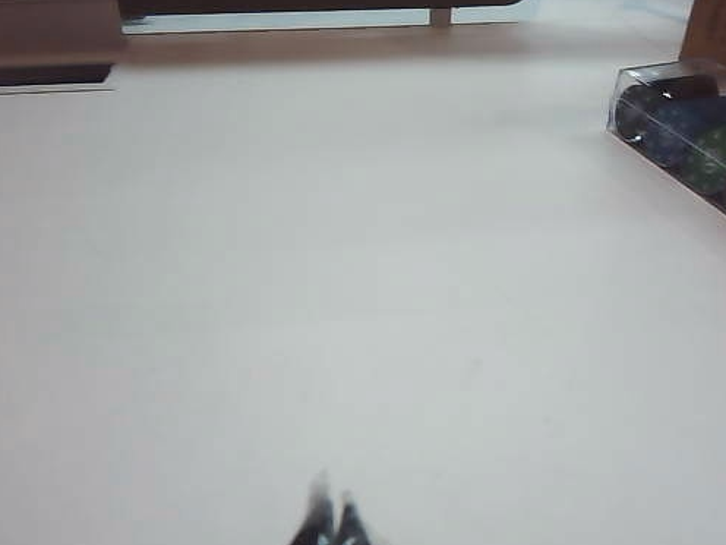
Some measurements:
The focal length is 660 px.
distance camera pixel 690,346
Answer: The camera is 12.0 in from pixel 690,346.
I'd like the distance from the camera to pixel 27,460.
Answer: Its depth is about 10.4 in.
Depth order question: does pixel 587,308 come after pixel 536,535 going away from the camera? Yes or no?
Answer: Yes.
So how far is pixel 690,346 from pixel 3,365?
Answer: Best guess: 12.3 in.
